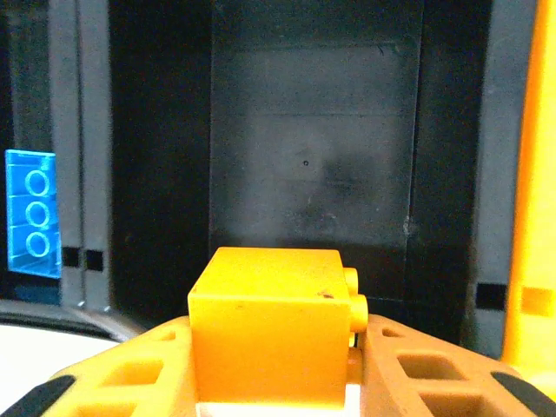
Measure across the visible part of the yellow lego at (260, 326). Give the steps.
True size ≈ 4.1 cm
Edge pixels: (191, 325), (364, 329)
Size in the image = √((364 − 191)² + (329 − 325)²) = 173 px
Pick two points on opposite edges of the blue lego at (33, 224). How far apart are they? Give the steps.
True size ≈ 6.1 cm
Edge pixels: (31, 151), (35, 275)
Size in the image = √((35 − 31)² + (275 − 151)²) = 124 px
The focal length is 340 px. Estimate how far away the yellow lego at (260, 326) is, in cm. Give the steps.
Depth = focal length × true size / size in the image = 340 × 4.1 / 173 = 8.1 cm
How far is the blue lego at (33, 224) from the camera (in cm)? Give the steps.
Depth = focal length × true size / size in the image = 340 × 6.1 / 124 = 16.7 cm
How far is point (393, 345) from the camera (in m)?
0.073
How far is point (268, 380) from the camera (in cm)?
8.2
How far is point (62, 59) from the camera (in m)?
0.098
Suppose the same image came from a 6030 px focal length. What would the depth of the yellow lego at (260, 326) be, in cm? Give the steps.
Depth = focal length × true size / size in the image = 6030 × 4.1 / 173 = 142.9 cm
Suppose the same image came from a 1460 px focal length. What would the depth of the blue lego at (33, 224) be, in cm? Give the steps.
Depth = focal length × true size / size in the image = 1460 × 6.1 / 124 = 71.8 cm
